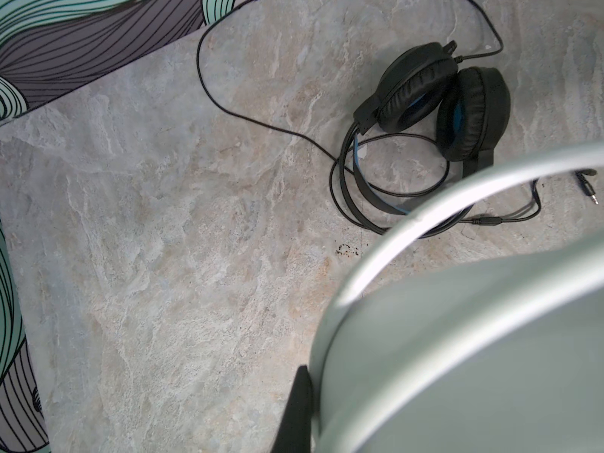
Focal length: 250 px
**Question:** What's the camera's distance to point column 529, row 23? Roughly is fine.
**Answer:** The z-distance from the camera to point column 529, row 23 is 38 centimetres.

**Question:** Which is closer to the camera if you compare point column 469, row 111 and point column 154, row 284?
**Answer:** Of point column 469, row 111 and point column 154, row 284, nearest the camera position is point column 469, row 111.

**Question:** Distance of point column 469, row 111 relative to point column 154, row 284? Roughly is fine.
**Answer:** The segment joining point column 154, row 284 and point column 469, row 111 has a length of 46 centimetres.

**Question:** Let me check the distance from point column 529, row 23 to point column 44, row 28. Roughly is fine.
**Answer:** Going straight from point column 529, row 23 to point column 44, row 28 covers 73 centimetres.

